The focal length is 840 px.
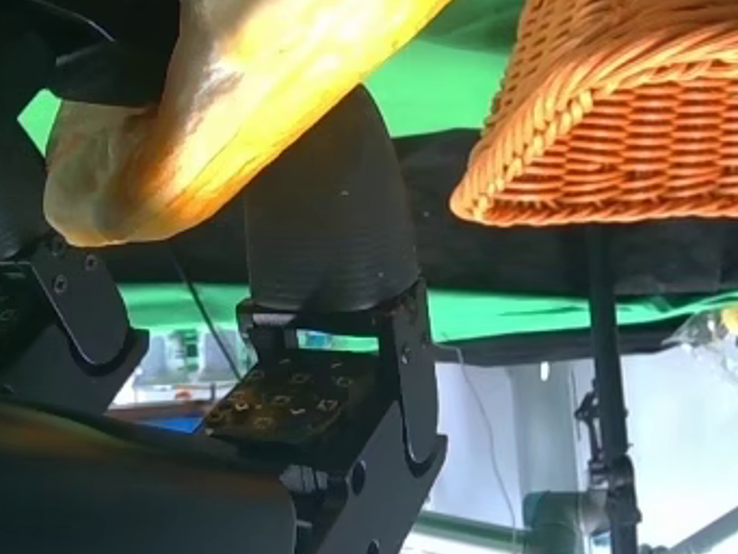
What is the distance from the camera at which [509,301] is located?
850 millimetres

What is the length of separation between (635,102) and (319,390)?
31.5cm

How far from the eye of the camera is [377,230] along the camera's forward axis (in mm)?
105

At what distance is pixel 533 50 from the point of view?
282 mm

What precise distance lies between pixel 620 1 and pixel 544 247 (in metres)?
0.64

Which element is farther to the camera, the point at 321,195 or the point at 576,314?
the point at 576,314

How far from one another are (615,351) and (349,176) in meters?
0.75

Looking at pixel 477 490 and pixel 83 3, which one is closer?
pixel 83 3

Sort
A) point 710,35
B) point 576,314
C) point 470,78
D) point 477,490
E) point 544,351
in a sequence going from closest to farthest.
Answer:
point 710,35, point 470,78, point 576,314, point 544,351, point 477,490

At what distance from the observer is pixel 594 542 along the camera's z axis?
4.833ft

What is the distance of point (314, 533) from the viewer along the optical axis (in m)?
0.09

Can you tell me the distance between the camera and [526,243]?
2.810 feet

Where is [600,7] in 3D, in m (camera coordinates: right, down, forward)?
(0.063, -0.074, 0.235)

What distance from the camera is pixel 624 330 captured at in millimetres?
1106

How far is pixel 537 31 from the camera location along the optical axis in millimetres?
290

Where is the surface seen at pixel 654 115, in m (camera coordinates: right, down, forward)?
(0.125, -0.071, 0.379)

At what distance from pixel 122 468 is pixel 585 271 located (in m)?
0.82

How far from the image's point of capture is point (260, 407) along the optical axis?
0.324 feet

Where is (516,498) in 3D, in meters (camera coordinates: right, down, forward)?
(0.293, 0.446, 1.728)

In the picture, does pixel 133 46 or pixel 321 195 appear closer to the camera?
pixel 133 46

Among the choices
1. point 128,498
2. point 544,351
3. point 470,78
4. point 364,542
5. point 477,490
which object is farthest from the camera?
point 477,490

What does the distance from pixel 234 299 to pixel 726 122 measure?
56.1 centimetres

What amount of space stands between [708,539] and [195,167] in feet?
5.59
